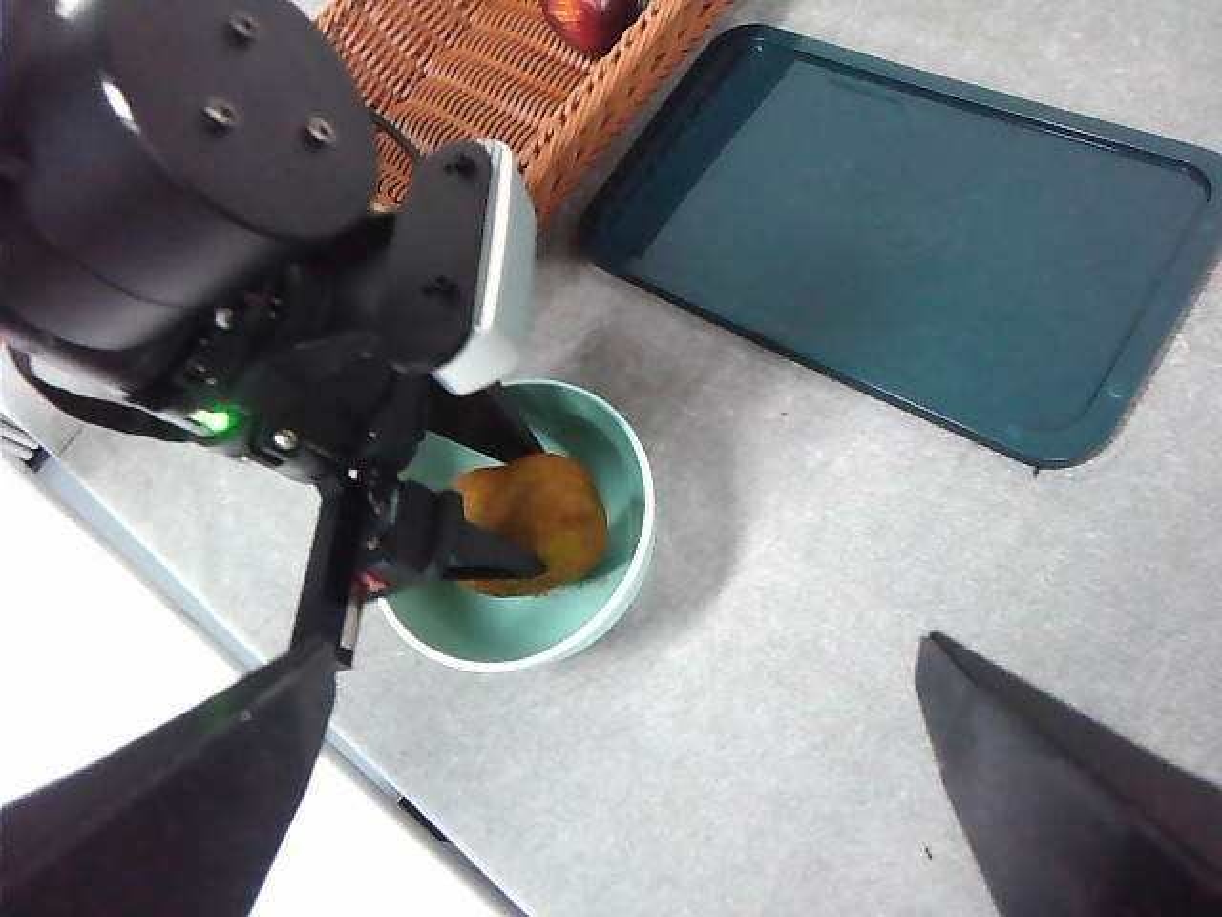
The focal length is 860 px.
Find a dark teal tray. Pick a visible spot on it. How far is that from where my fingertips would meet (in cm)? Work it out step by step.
Where the fingertips would meet: pixel (632, 662), depth ≈ 12.3 cm
Dark teal tray: pixel (898, 230), depth ≈ 40.0 cm
Ahead = object depth − fingertip depth = 40.0 − 12.3 = 27.7 cm
Right of the fingertips ≈ 12.5 cm
Down from the fingertips ≈ -13.4 cm
Straight-line distance = √(ahead² + right² + down²) = √(27.7² + 12.5² + (-13.4)²) = 33.2 cm
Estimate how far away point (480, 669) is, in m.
0.316
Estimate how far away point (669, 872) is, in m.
0.323
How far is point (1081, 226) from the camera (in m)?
0.375
